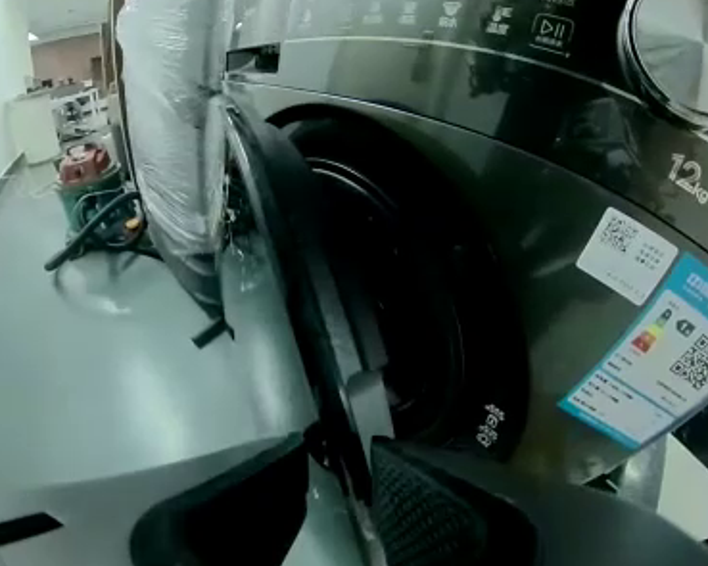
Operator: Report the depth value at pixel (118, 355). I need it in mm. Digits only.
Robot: 759
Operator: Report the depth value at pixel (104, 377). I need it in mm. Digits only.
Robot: 700
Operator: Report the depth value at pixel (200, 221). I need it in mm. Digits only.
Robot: 736
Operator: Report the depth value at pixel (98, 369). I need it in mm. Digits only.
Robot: 711
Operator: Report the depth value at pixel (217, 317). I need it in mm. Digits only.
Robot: 922
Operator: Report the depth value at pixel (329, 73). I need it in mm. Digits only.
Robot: 196
